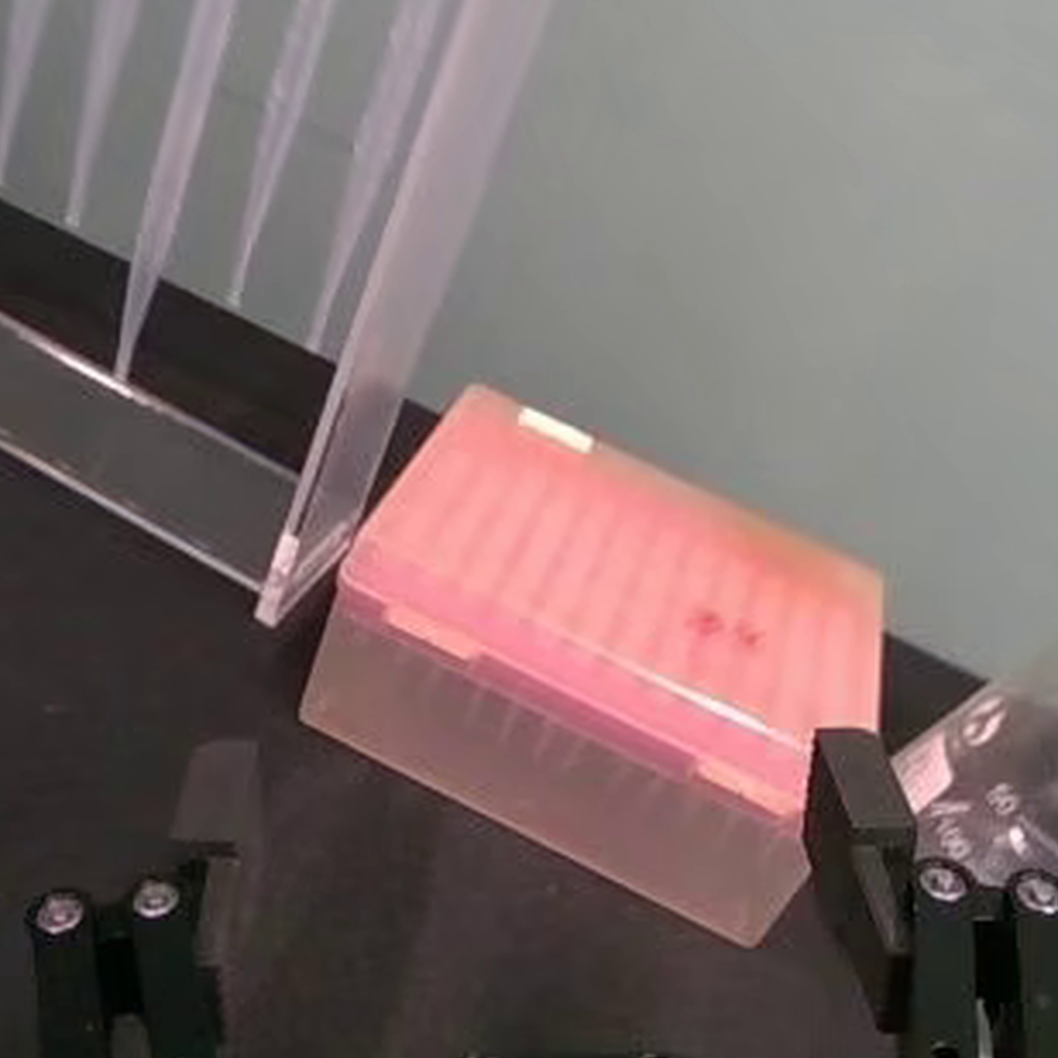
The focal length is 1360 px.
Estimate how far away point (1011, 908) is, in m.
0.135
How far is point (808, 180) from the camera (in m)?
0.631
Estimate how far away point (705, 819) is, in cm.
27.6
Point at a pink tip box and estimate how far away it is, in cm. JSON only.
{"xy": [592, 650], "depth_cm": 27.2}
